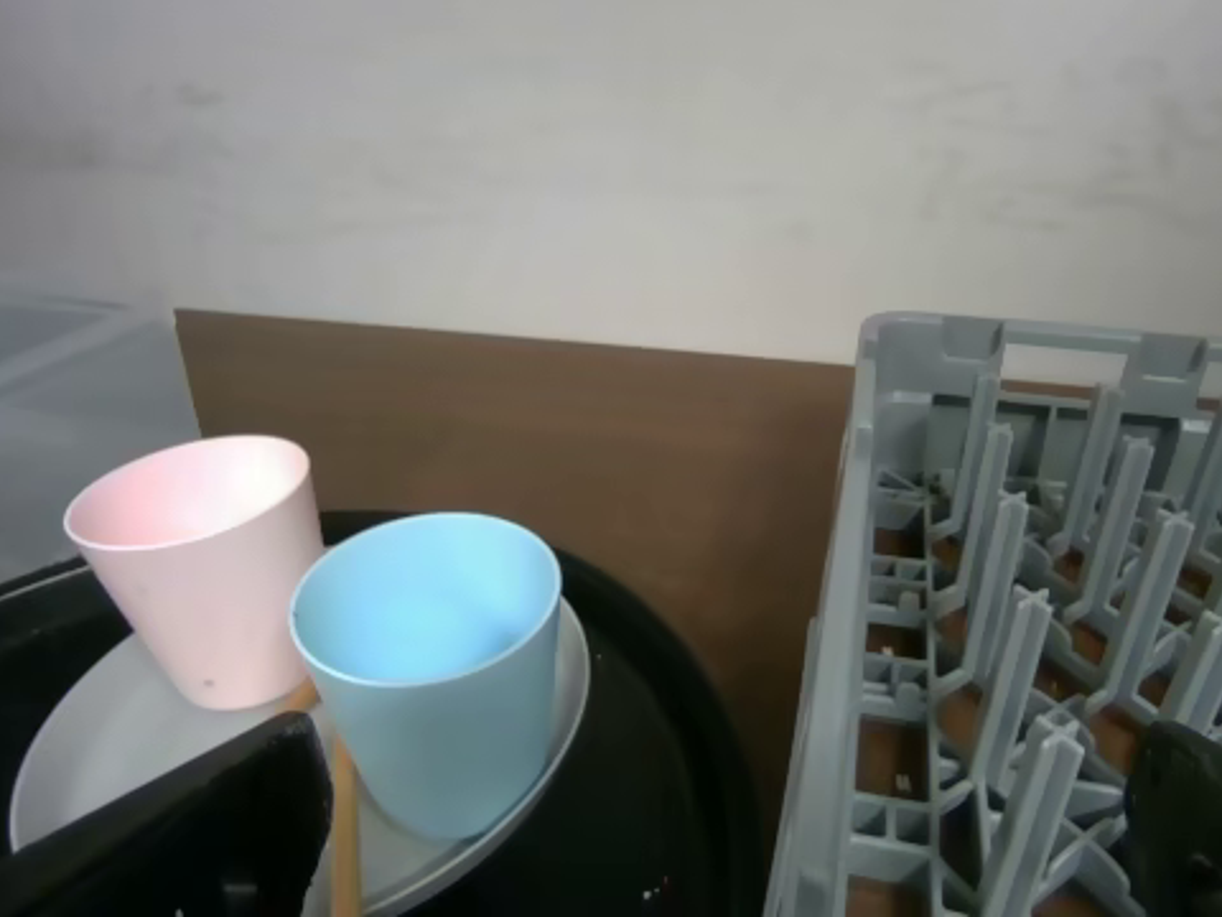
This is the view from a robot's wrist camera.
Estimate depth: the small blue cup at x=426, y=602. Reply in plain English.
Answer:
It's roughly 11.0 in from the lens.
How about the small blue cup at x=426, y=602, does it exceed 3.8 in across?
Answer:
No
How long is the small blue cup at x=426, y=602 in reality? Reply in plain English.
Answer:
Somewhere around 3.9 in.
